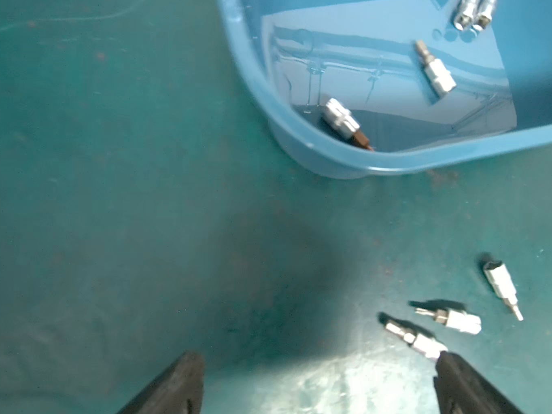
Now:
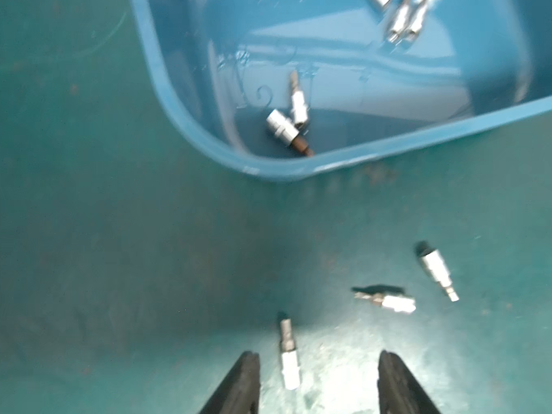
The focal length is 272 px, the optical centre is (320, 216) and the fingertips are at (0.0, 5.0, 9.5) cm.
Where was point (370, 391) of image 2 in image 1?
out of view
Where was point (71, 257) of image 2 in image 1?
[91, 256]
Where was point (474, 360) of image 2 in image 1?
[536, 385]
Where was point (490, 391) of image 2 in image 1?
out of view
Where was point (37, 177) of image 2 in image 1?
[53, 157]
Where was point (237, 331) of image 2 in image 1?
[282, 348]
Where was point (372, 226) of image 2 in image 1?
[432, 234]
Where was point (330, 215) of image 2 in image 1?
[388, 220]
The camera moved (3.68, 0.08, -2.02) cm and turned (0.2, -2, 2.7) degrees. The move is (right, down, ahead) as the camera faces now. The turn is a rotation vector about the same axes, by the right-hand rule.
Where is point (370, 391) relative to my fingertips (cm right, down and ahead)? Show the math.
Same point in image 1: out of view, so can't triangulate
Depth ≈ 16.1 cm
Right of the camera ≈ 3.0 cm
Down from the camera ≈ 9.7 cm
Offset = (right, down, depth) - fingertips = (3.0, 9.7, 16.1) - (0.0, 5.0, 9.5) = (3.0, 4.7, 6.6) cm
Between the fingers? no
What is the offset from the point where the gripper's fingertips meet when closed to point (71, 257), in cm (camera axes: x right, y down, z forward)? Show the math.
Same point in image 1: (91, 256)
Lens distortion: small
With the camera's turn undone = (91, 256) rotated by (-0.2, 2, -2.7) degrees = (109, 266)
Parallax in x = 109 - 71 = 38 px
Pixels from centre = 109 - 320 = -211 px
Depth = (focal length * move right - pixels from centre * move ahead) / parallax = (272 * 3.68 - (-211) * (-2.02)) / 38 = (1000.96 - 426.22) / 38 = 574.74 / 38 = 15.1 cm
Right of the camera ≈ -13.9 cm
Down from the camera ≈ 2.1 cm
Offset = (right, down, depth) - fingertips = (-13.9, 2.1, 15.1) - (0.0, 5.0, 9.5) = (-13.9, -2.9, 5.6) cm
Between the fingers? no
